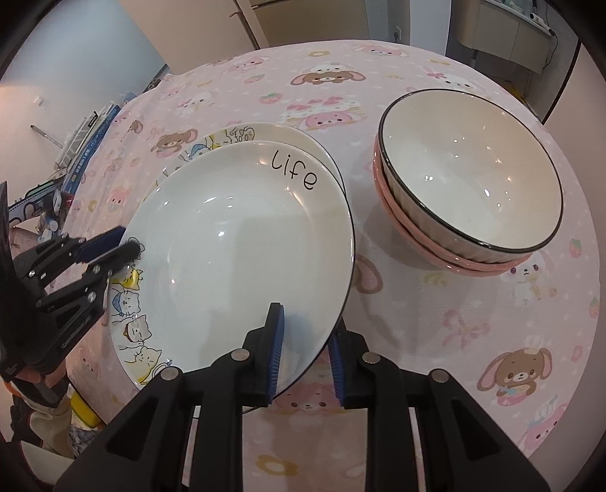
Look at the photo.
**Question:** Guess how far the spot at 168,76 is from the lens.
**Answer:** It's about 37.0 cm away.

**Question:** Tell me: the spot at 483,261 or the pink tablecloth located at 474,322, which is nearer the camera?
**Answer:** The nearer one is the spot at 483,261.

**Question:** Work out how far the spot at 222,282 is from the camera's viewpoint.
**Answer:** It's about 16.6 cm away.

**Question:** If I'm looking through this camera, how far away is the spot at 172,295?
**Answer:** 16.7 cm.

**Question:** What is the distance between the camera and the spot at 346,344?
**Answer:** 8.7 cm or so.

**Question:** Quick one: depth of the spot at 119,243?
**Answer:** That's 16.9 cm.

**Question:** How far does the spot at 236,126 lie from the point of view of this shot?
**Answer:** Around 18.9 cm.

